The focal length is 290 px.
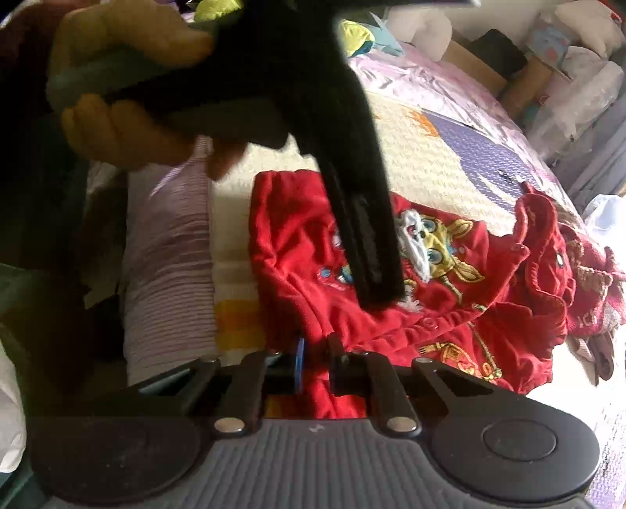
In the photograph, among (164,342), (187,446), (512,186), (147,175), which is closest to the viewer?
(187,446)

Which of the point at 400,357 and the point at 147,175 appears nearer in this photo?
the point at 400,357

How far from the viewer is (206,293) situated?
8.39 inches

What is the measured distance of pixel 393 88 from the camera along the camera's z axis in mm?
605

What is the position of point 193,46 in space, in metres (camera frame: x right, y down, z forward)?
(-0.039, -0.071, 0.067)

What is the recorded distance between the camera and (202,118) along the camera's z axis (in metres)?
0.09

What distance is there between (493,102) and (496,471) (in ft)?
5.54

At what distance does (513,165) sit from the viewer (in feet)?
2.11

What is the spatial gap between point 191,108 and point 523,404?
141 mm

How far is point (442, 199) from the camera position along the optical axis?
1.294 feet

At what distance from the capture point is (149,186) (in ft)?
0.88

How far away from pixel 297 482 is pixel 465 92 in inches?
53.07

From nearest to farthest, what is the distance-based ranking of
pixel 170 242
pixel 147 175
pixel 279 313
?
pixel 279 313, pixel 170 242, pixel 147 175

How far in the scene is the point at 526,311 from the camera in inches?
10.34

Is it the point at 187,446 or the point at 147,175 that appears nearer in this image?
the point at 187,446

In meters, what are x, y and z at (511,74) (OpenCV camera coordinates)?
(1.182, -1.187, 1.177)

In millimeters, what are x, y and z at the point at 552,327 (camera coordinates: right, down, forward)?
(273, 66, 254)

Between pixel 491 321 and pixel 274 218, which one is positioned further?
pixel 491 321

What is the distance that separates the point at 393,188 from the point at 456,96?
2.605ft

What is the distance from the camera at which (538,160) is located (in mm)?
993

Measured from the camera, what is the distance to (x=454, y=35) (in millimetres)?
1059

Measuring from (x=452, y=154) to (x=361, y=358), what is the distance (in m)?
0.54

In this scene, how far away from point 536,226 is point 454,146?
10.58 inches
